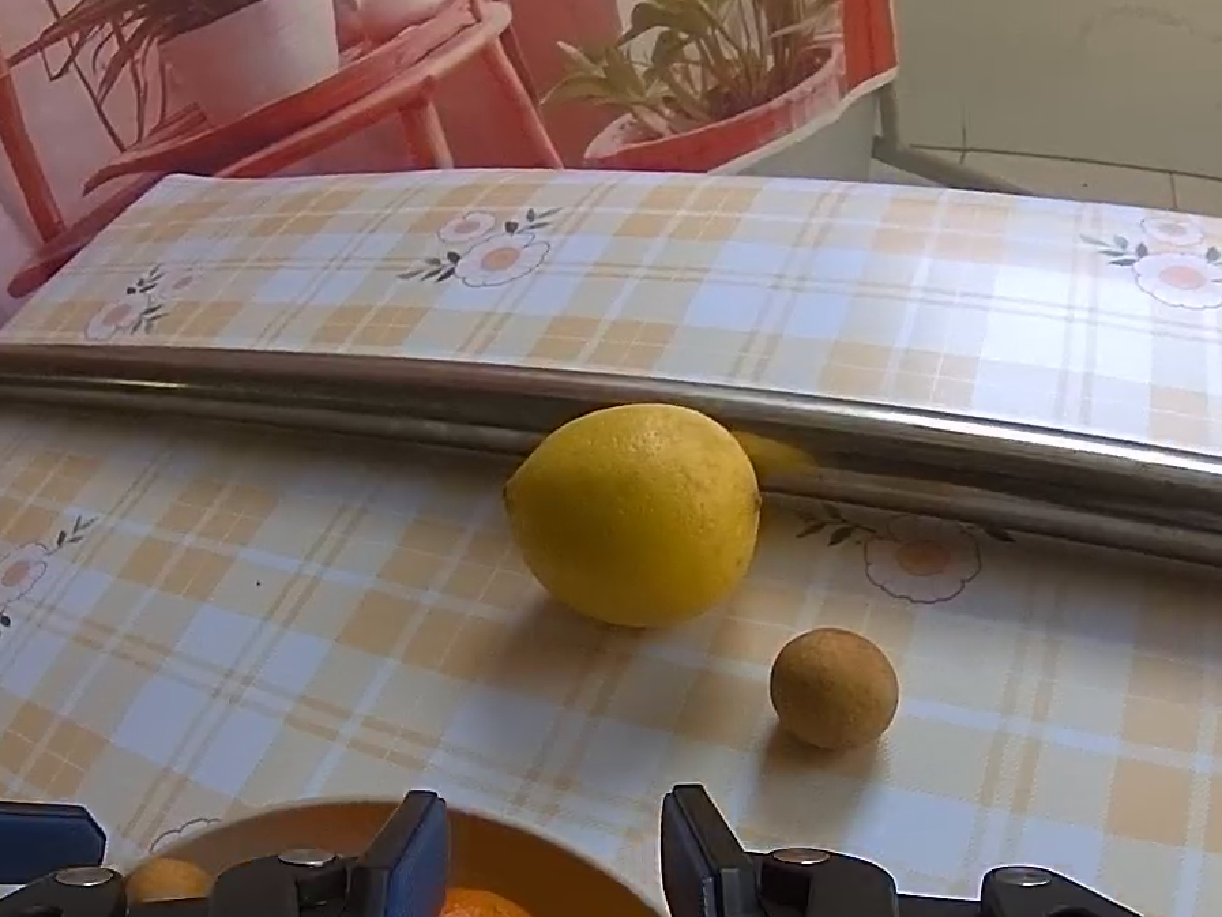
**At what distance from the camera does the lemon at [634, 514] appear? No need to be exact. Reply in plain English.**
Depth: 23 cm.

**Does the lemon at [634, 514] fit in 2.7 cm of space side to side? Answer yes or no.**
No.

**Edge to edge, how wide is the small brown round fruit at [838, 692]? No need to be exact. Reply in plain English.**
About 3 cm across.

